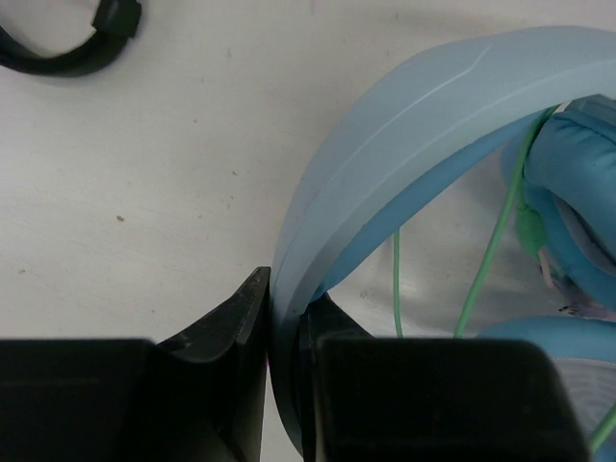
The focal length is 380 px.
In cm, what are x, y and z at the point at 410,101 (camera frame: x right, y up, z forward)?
(2.7, 3.3, 9.4)

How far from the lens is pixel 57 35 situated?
28.8cm

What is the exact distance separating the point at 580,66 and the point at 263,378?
111 mm

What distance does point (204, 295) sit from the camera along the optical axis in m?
0.298

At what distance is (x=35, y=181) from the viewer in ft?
1.046

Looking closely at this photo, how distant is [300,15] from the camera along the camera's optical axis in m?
0.246

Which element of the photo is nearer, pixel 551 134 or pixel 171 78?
pixel 551 134

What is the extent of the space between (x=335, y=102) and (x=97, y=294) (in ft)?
0.827

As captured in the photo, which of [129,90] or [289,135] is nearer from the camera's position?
[289,135]

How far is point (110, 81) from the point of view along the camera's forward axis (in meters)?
0.286

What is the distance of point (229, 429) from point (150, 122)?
0.268m

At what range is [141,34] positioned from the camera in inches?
10.80

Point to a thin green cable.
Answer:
(493, 245)

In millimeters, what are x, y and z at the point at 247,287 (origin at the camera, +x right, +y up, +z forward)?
(-17, -16, 119)

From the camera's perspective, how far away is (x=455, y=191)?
242 millimetres

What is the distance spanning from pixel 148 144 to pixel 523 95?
26.7 cm

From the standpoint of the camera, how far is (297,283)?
0.311ft
